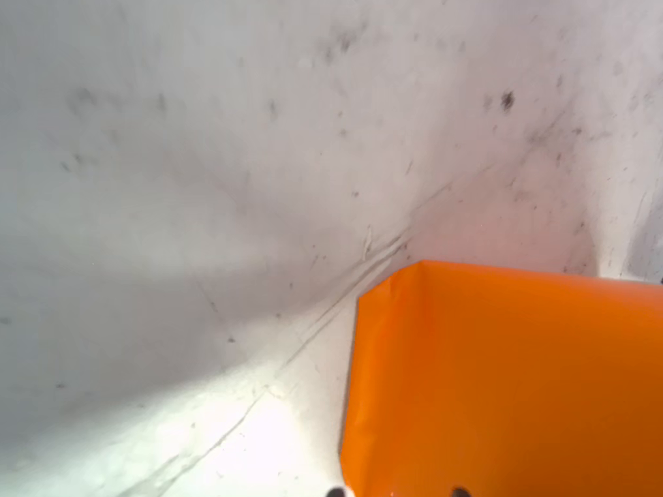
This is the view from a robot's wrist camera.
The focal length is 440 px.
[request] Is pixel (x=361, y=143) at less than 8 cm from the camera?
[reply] Nope
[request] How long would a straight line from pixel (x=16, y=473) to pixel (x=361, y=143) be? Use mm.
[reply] approx 105 mm
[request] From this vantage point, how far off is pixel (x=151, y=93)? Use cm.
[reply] The camera is 10.1 cm from pixel (x=151, y=93).
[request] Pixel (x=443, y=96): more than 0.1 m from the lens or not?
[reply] Yep
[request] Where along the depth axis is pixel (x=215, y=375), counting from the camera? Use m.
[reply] Its depth is about 0.118 m.
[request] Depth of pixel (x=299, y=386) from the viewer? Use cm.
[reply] Maybe 13.0 cm.
